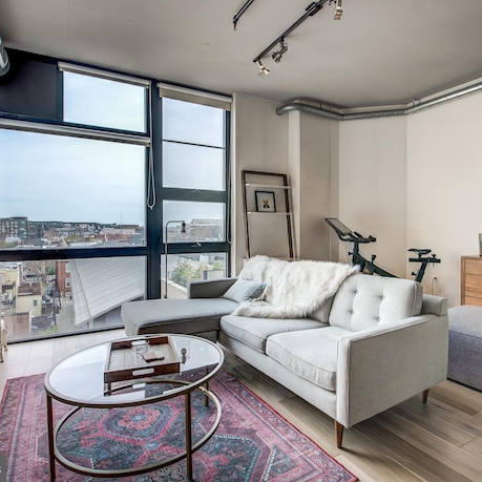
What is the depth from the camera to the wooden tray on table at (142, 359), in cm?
180.8
